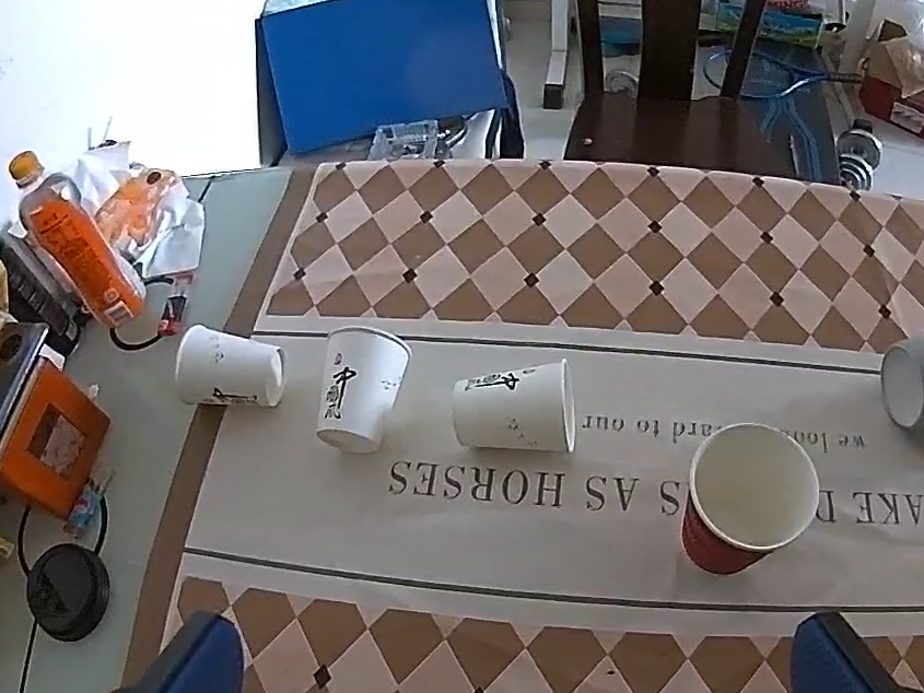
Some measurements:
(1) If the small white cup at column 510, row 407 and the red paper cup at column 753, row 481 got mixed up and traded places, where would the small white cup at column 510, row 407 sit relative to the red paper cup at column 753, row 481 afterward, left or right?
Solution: right
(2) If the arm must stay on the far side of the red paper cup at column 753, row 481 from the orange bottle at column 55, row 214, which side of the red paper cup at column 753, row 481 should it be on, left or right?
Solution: right
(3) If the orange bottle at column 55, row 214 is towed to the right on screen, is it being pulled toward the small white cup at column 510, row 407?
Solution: yes
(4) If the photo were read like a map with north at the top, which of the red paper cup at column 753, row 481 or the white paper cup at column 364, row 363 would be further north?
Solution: the white paper cup
